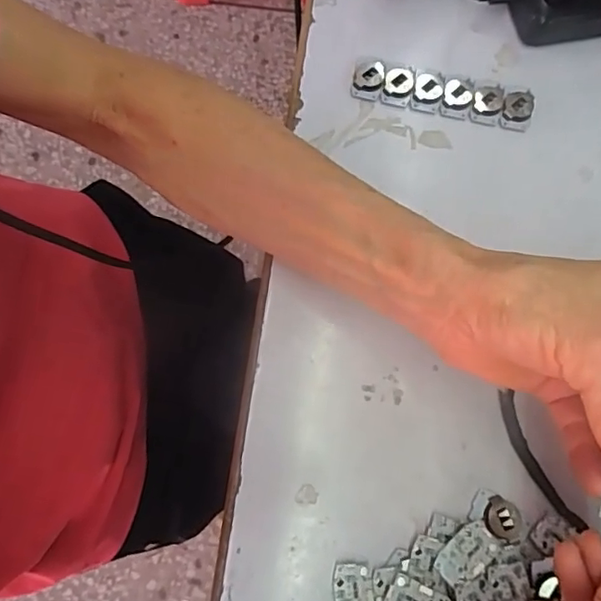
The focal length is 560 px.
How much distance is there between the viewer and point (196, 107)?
282mm

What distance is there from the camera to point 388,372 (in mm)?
293

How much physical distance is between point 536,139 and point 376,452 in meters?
0.206

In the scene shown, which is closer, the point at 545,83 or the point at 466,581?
the point at 466,581

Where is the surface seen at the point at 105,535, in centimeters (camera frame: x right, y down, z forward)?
(-14.9, 17.9, 42.8)

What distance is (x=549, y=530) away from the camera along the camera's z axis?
0.270 metres

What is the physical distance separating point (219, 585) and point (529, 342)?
18.0cm

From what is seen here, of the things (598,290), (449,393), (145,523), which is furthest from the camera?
(145,523)

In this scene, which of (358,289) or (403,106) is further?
(403,106)

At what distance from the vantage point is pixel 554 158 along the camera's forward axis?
0.331 meters

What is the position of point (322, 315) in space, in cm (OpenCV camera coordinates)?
(1.2, 0.8, 29.9)

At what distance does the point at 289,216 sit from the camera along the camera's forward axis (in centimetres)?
26.7

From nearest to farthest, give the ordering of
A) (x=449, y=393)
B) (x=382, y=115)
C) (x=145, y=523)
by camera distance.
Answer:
(x=449, y=393)
(x=382, y=115)
(x=145, y=523)

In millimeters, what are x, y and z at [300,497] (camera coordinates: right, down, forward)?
(0, 97, 276)

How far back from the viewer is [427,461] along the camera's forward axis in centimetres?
28.1

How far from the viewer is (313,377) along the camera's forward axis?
0.957 feet

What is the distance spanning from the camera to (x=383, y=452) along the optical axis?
0.925 ft

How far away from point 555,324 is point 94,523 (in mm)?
361

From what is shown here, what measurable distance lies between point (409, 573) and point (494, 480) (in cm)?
6.1

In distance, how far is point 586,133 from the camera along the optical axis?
336 mm

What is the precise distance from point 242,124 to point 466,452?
0.198m

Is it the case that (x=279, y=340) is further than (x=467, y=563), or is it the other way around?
(x=279, y=340)
